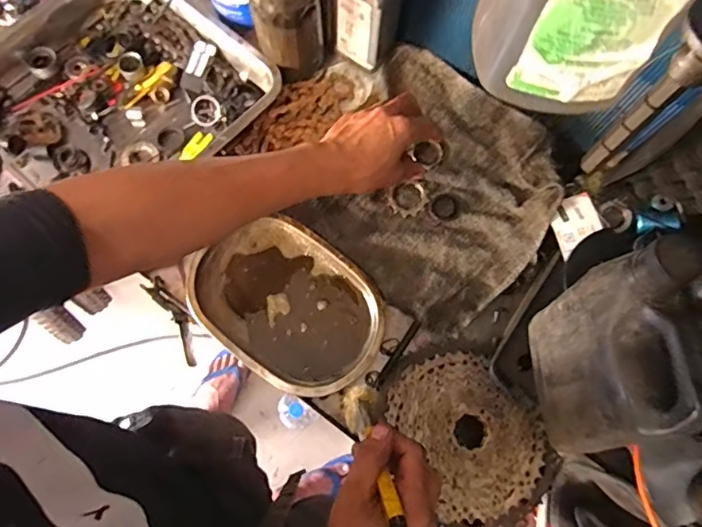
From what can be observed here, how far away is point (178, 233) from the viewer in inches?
16.13

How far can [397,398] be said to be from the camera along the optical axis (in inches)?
21.77

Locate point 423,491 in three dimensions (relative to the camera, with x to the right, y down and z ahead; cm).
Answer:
(5.8, 18.1, 41.1)

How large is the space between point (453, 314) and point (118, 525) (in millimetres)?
382

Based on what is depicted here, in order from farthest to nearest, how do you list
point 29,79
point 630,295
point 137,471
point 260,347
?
1. point 29,79
2. point 260,347
3. point 137,471
4. point 630,295

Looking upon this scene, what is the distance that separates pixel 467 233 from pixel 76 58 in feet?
1.72

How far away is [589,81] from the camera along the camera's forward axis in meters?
0.17

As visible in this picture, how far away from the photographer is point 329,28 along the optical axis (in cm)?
63.8

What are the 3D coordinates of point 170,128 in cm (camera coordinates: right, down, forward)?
(-21.7, -16.2, 63.9)

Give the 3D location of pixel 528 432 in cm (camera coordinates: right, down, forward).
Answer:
(18.4, 17.6, 53.5)

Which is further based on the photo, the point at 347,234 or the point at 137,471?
the point at 347,234

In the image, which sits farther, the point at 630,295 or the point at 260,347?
the point at 260,347

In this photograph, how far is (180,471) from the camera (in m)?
0.47

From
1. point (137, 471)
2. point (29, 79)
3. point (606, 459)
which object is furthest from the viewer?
point (29, 79)

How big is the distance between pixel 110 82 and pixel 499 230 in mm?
501

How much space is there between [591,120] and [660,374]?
32.7 centimetres

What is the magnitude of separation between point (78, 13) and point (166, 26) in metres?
0.11

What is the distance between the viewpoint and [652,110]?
44.2 cm

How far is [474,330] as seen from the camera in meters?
0.59

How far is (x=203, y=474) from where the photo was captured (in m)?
0.50

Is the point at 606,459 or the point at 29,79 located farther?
the point at 29,79

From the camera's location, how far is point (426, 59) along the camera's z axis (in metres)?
0.65

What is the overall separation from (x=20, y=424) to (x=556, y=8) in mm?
336
